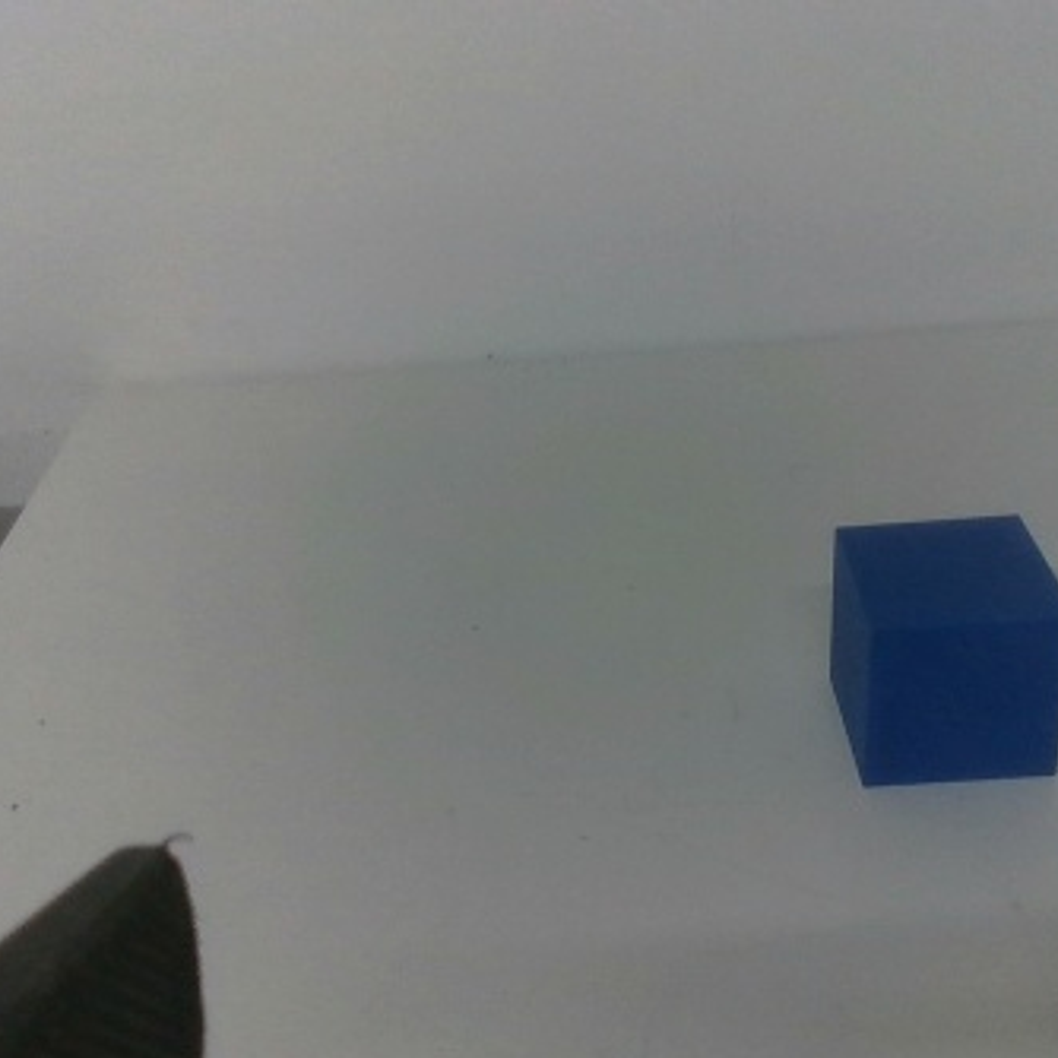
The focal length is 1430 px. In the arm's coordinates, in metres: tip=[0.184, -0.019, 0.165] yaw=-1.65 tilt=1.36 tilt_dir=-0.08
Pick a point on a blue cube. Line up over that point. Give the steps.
Blue cube: pixel (955, 619)
Going straight down, the gripper lands: below the picture
Error right in the picture ≈ 0.085 m
Error up in the picture ≈ 0.202 m
Picture right, in the arm's axes = (cos(yaw), sin(yaw)) = (cos(-1.65), sin(-1.65)) = (-0.079, -0.997)
Picture up, in the arm's axes = (-sin(yaw), cos(yaw)) = (0.997, -0.079)
Move = error right × picture right + error up × picture up = 0.085 × (-0.079, -0.997) + 0.202 × (0.997, -0.079) = (0.195, -0.101) m
Target = tip + move = (0.184, -0.019) + (0.195, -0.101) = (0.379, -0.120) m
Distance to move = √(0.195² + (-0.101)²) = 0.220 m
Lined up to begin with (within 0.02 m)? 0.220 ≥ 0.02, so no
